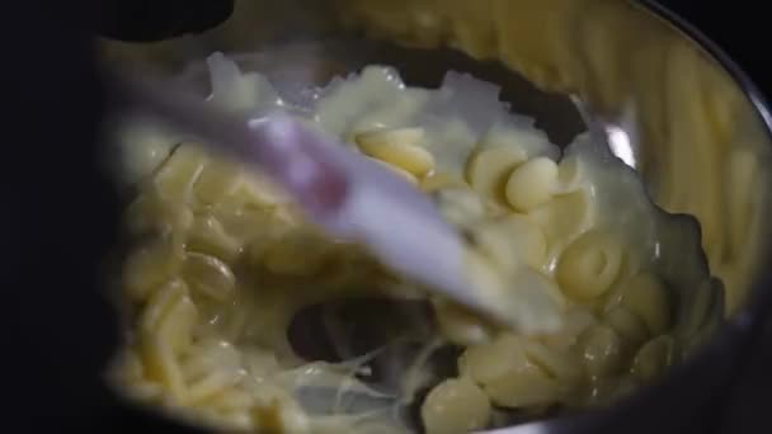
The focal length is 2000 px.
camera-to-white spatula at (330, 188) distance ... 609 millimetres
